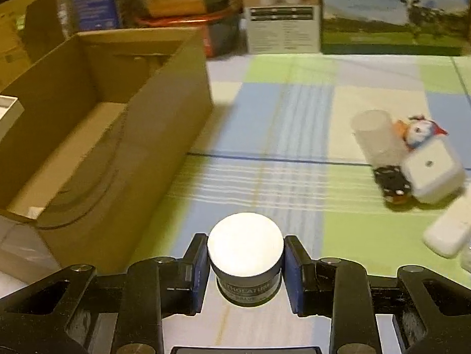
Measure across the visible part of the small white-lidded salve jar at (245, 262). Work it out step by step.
True span ≈ 3.5 cm
Edge pixels: (245, 212), (245, 306)
Apparent span = 306 - 212 = 94 px
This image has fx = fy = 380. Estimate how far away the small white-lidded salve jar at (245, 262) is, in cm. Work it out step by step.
Depth = focal length · true span / apparent span = 380 · 3.5 / 94 = 14.1 cm
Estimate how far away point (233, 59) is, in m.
0.663
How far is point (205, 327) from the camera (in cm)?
29.4
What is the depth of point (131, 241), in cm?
35.5
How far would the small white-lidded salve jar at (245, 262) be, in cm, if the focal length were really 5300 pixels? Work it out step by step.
Depth = focal length · true span / apparent span = 5300 · 3.5 / 94 = 197.3 cm
